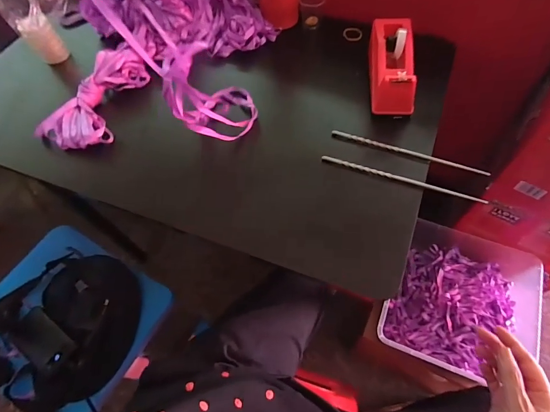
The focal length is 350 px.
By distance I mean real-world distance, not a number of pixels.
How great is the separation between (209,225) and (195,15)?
0.408 m

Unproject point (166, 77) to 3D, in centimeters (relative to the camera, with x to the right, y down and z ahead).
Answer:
(-12.2, -14.7, 40.3)

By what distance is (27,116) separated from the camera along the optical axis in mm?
640

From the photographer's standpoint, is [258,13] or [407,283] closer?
[258,13]

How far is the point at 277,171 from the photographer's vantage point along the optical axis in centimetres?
55.0

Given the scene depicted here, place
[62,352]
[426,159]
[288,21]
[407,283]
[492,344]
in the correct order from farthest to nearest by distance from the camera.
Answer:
[407,283] > [62,352] > [288,21] > [426,159] > [492,344]

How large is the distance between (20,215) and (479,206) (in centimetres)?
162.0

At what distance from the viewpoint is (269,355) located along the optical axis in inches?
21.52

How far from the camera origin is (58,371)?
0.713 meters

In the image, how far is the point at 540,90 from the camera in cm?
60.6

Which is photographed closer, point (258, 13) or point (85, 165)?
point (85, 165)

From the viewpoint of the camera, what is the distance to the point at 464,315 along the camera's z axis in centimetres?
74.3

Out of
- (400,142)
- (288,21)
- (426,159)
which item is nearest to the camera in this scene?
(426,159)

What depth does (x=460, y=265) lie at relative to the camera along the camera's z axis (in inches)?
31.59

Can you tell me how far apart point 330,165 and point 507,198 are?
398mm

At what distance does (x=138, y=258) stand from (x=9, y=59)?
0.815m

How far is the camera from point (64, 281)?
0.816m

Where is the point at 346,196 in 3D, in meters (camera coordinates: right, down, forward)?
(0.106, -0.015, 0.500)

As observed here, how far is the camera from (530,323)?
0.710 m

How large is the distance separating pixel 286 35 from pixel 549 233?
0.701 m

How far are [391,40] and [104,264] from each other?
2.276 ft

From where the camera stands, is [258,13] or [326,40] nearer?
[258,13]

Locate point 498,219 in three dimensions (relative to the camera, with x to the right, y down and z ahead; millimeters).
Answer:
(480, 28, 713)
